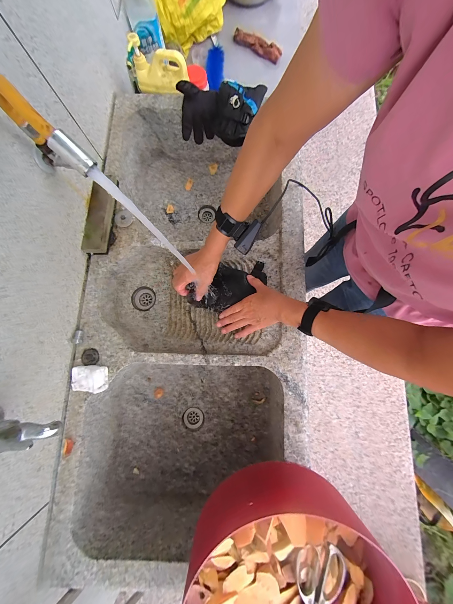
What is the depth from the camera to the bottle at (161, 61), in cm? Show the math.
Edges: (127, 63), (186, 63)
Real size across the line of sight ≈ 16.4 cm
Size in the image = 186 - 127 = 59 px
Focal length ≈ 210 px
Distance from the camera = focal length · real size / size in the image = 210 · 16.4 / 59 = 58.4 cm
